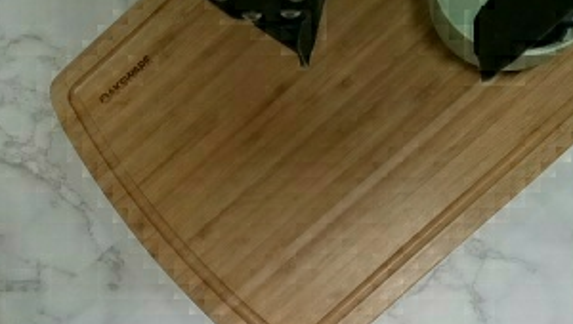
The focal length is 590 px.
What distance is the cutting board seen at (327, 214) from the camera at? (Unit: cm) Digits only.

42.5

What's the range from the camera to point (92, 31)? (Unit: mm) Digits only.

475

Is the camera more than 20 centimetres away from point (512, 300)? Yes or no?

Yes.

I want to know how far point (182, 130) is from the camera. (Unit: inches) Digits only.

17.5

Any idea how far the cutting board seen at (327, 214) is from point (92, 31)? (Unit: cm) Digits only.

23.9

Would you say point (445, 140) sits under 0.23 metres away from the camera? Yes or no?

No.

